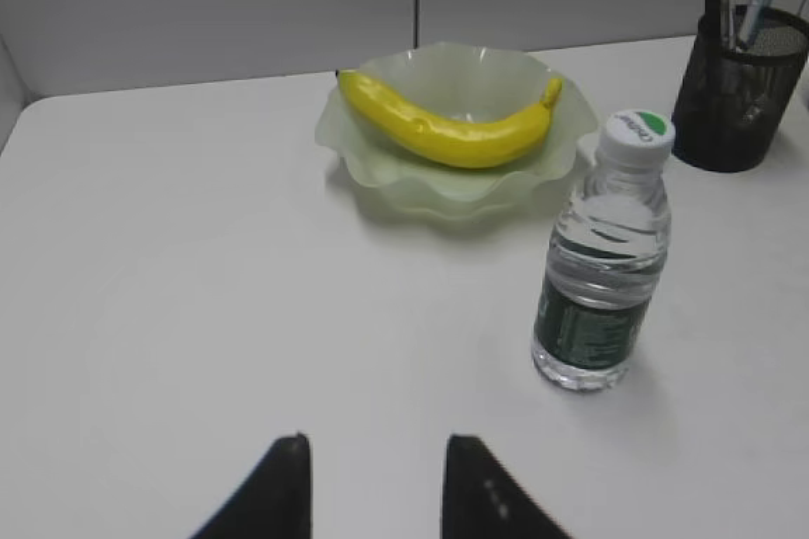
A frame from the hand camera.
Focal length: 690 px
> How far forward of the tool tip is the bottle at (607,249), along the tool axis?
A. 96.7 cm
B. 47.0 cm
C. 22.8 cm
D. 199.0 cm
C
> gripper to the bottle at (607,249): go left or go right?
A. left
B. right
B
